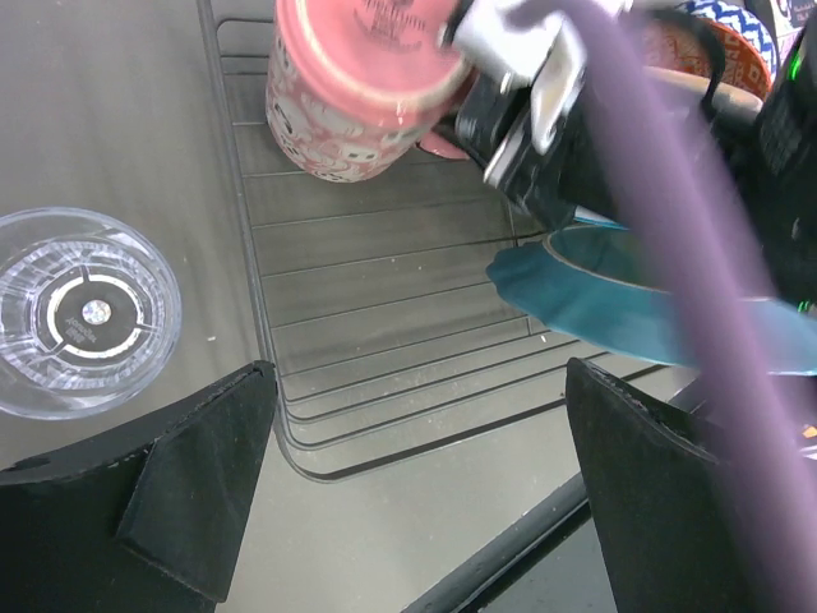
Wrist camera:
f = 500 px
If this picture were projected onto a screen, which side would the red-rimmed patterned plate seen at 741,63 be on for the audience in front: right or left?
Right.
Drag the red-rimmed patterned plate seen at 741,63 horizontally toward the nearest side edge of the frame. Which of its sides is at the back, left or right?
Left.
